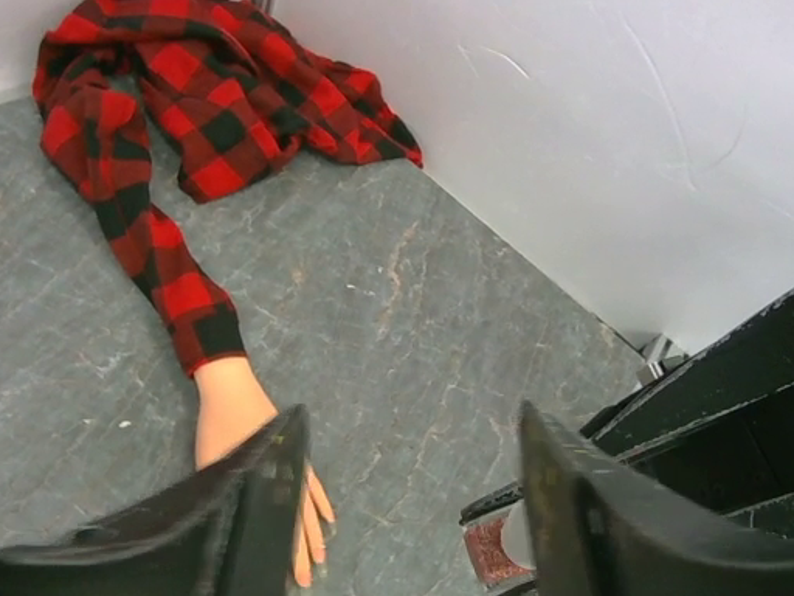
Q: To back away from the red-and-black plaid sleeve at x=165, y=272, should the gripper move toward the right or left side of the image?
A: right
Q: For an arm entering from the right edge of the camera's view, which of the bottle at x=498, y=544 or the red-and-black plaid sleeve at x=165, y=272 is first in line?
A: the bottle
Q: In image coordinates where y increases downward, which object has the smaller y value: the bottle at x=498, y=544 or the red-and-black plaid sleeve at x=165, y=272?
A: the red-and-black plaid sleeve
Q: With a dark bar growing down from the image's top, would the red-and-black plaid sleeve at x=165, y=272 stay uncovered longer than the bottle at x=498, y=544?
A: no
